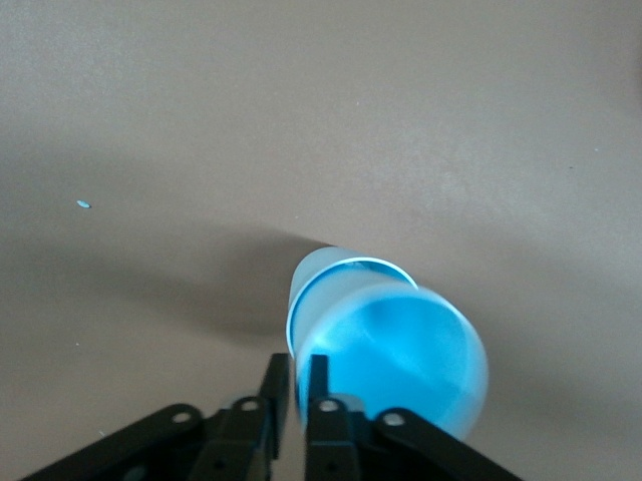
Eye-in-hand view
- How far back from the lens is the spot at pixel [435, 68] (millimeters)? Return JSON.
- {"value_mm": 267}
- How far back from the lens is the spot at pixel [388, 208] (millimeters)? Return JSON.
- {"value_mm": 280}
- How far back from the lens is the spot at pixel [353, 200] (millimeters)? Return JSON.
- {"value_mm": 275}
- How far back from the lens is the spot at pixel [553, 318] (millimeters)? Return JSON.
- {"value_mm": 321}
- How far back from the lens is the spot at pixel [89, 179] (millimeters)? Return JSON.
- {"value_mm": 243}
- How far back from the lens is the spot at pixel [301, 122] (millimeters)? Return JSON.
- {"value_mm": 259}
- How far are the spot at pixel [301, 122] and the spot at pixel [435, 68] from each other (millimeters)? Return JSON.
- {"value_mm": 101}
